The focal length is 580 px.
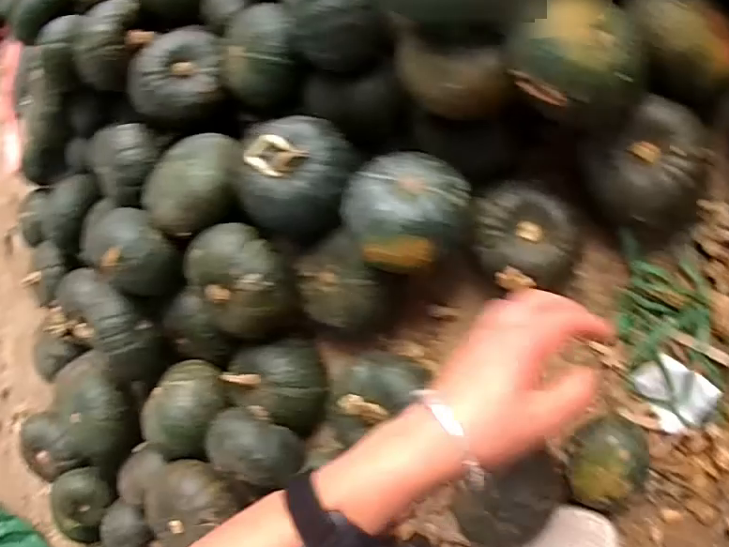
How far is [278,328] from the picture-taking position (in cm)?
54.4

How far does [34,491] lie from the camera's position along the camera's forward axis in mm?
885

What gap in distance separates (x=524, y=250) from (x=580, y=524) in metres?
0.238

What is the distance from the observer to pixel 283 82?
527 mm

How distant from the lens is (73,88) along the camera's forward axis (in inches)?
26.17

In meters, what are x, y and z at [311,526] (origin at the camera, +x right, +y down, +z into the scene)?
(-0.029, 0.127, 0.273)

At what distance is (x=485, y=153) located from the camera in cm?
50.3

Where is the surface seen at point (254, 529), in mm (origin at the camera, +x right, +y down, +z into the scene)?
(-60, 131, 275)

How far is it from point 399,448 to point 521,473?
167 millimetres

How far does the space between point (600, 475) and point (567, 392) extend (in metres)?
0.166

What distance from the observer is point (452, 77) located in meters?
0.421

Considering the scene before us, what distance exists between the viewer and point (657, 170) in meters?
0.404

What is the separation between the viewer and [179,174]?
540 millimetres

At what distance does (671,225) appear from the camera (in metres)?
0.423

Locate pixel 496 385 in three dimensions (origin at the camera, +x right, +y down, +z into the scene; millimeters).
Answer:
(70, 59, 297)

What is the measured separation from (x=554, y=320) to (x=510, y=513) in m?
0.172
